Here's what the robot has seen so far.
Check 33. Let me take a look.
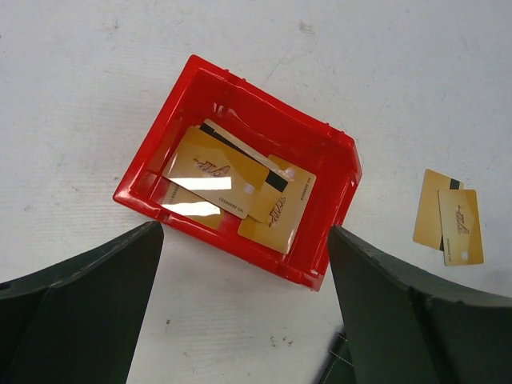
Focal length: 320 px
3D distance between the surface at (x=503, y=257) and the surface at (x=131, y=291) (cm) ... 41.7
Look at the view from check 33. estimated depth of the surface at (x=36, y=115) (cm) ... 26.8
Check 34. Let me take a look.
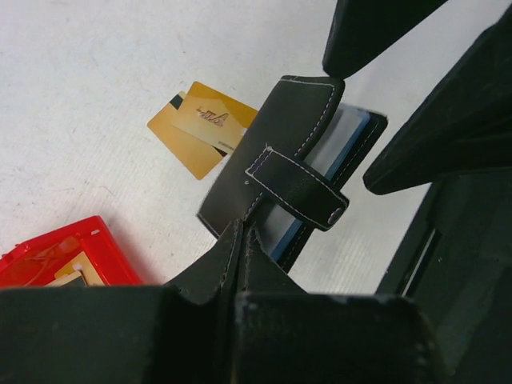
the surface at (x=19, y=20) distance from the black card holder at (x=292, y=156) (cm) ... 39.9
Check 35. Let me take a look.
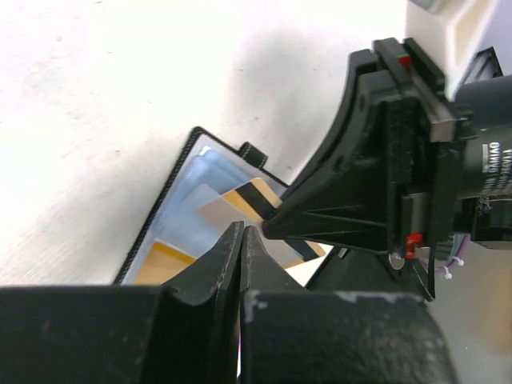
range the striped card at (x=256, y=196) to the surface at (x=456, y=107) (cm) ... 11.5
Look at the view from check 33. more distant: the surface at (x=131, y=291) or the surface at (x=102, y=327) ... surface at (x=131, y=291)
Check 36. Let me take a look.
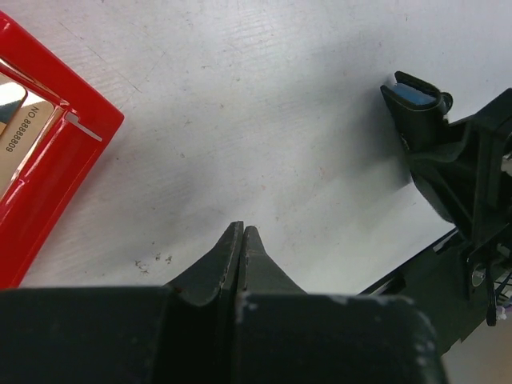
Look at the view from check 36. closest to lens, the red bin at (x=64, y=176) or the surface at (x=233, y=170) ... red bin at (x=64, y=176)
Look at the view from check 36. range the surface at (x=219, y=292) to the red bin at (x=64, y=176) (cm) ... 9.8
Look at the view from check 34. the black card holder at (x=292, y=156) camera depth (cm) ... 14.1
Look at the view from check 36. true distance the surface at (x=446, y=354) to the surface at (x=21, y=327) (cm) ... 47.9
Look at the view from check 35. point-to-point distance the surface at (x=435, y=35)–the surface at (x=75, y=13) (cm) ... 20.8
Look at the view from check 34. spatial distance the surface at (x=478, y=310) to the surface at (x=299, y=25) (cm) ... 33.3
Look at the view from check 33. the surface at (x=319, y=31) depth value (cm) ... 34.4
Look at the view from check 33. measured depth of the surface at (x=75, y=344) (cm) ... 8.1
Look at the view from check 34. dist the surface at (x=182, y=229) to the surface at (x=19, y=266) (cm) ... 14.2
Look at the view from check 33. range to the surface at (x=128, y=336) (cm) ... 11.4
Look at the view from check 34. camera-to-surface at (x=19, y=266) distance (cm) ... 26.7
